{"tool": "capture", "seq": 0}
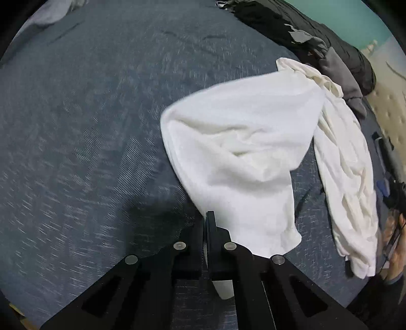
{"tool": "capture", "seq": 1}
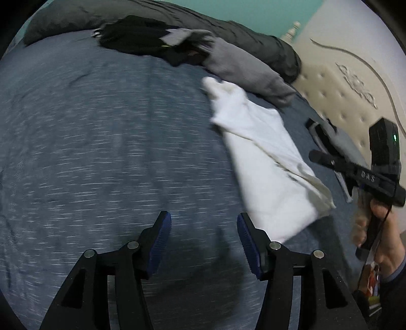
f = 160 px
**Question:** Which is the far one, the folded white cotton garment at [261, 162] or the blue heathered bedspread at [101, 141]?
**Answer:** Looking at the folded white cotton garment at [261, 162] and the blue heathered bedspread at [101, 141], the one further back is the folded white cotton garment.

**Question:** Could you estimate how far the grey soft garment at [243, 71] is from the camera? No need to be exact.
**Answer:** The grey soft garment at [243, 71] lies at roughly 16 in from the camera.

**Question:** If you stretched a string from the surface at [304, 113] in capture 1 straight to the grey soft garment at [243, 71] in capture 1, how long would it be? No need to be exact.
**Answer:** Measured point to point, the surface at [304, 113] in capture 1 and the grey soft garment at [243, 71] in capture 1 are 19 in apart.

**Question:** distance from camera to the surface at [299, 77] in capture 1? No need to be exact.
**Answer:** The surface at [299, 77] in capture 1 lies at roughly 32 in from the camera.

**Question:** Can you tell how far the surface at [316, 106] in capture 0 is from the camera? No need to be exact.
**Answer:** The camera sees the surface at [316, 106] in capture 0 at a depth of 8 in.

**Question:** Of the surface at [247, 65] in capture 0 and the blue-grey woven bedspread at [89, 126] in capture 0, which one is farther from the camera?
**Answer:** Measured from the camera, the farther of the blue-grey woven bedspread at [89, 126] in capture 0 and the surface at [247, 65] in capture 0 is the surface at [247, 65] in capture 0.

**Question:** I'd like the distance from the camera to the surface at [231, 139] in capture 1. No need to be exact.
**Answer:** The depth of the surface at [231, 139] in capture 1 is 10 in.

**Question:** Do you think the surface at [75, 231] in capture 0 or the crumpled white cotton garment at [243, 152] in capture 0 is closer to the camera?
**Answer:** In the comparison between the surface at [75, 231] in capture 0 and the crumpled white cotton garment at [243, 152] in capture 0, the closer to the camera is the surface at [75, 231] in capture 0.

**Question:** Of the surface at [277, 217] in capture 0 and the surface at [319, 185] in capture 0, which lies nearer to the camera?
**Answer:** Comparing how far the surface at [277, 217] in capture 0 and the surface at [319, 185] in capture 0 are from the camera, the nearer is the surface at [277, 217] in capture 0.

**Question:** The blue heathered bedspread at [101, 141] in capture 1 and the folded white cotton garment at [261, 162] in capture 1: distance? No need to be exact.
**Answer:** In the real scene, the blue heathered bedspread at [101, 141] in capture 1 and the folded white cotton garment at [261, 162] in capture 1 are separated by 9 in, point to point.

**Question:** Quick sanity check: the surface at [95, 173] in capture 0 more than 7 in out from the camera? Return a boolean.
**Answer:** False

